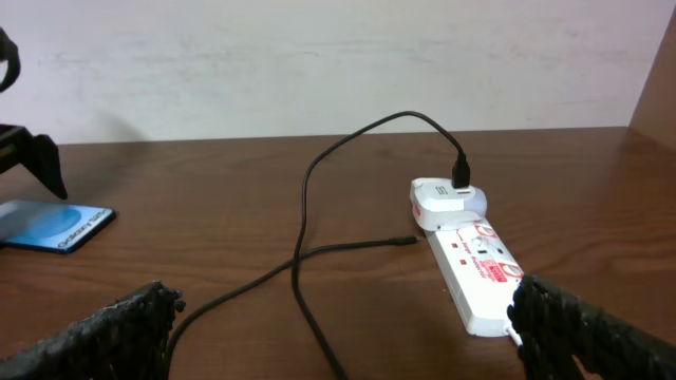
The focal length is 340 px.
For the next grasp on the phone, shift left or shift right? Tell me briefly.
Hmm, left.
Compute the distance along the gripper's forward axis from the finger tips to the phone. Answer in a sentence.
The phone is 10.2in ahead.
